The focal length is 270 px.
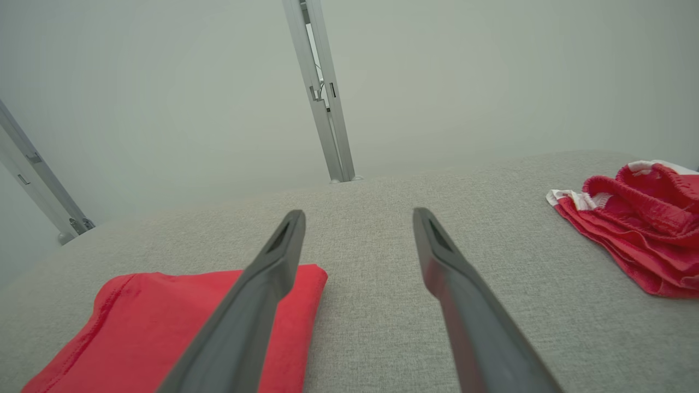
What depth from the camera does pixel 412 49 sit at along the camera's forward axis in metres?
0.614

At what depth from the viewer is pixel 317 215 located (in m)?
0.379

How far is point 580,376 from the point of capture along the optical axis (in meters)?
0.163

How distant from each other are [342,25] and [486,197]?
506 mm

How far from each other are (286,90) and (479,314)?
71.8cm

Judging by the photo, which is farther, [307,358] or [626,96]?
[626,96]

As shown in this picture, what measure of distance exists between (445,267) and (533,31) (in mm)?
727

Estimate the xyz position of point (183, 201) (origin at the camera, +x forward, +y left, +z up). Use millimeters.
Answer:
(899, 552, -20)

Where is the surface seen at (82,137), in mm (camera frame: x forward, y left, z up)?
(823, 845, 184)

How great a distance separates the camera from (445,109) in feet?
2.202

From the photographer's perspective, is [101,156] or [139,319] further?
[101,156]

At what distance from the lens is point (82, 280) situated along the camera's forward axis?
36.3cm

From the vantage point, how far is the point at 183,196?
890 mm

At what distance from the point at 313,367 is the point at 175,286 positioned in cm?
15.1

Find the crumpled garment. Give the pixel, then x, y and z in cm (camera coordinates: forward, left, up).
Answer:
(638,221), at (24.6, -27.8, -2.6)

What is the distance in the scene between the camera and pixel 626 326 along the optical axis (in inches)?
7.10

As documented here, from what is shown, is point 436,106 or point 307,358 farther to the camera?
point 436,106

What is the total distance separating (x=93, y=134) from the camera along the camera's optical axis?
2.670 feet
